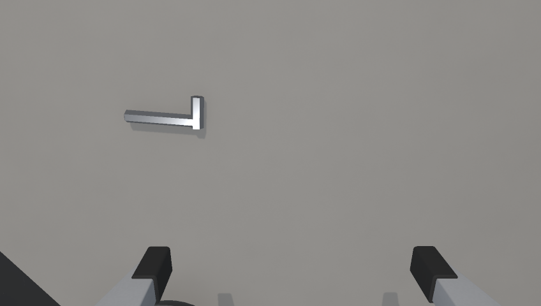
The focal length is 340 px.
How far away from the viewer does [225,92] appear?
7.51 inches

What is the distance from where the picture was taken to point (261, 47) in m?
0.18

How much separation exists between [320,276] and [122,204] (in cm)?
14.1

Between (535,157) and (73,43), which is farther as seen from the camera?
(535,157)

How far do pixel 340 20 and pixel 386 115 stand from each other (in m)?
0.06

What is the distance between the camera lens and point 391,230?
8.73 inches

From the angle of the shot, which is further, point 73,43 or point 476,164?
point 476,164

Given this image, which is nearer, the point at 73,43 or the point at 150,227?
the point at 73,43

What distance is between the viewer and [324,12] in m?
0.18

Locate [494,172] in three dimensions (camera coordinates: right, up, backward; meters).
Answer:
(0.137, -0.012, -0.207)

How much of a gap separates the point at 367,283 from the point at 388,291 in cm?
1.7

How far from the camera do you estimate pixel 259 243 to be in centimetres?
22.6

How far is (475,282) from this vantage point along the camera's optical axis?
0.24m

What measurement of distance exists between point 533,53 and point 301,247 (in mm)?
175

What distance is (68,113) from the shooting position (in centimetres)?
19.5

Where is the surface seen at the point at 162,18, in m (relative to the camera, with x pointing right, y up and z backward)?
(-0.057, 0.071, -0.178)

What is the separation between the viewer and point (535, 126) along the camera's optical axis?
19.7cm
